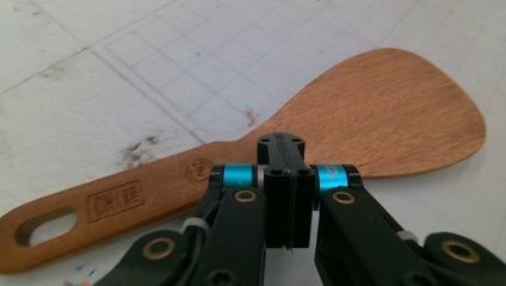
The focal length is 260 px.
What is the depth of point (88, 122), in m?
0.124
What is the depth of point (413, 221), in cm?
11.2
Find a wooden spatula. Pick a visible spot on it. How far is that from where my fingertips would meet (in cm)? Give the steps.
Where the fingertips would meet: pixel (276, 157), depth ≈ 11.2 cm
Wooden spatula: pixel (382, 112), depth ≈ 11.8 cm
Forward = object depth - fingertip depth = 11.8 - 11.2 = 0.6 cm
Right of the fingertips ≈ 4.9 cm
Down from the fingertips ≈ -2.0 cm
Straight-line distance = √(forward² + right² + down²) = √(0.6² + 4.9² + (-2.0)²) = 5.3 cm
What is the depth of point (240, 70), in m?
0.148
